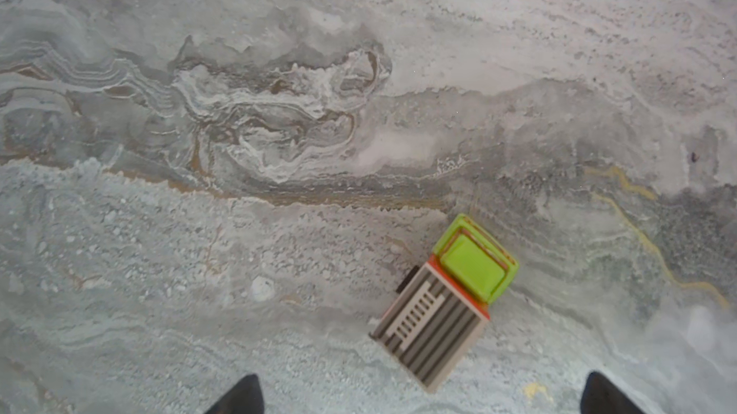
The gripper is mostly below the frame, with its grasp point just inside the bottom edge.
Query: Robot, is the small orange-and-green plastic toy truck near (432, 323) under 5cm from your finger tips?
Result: yes
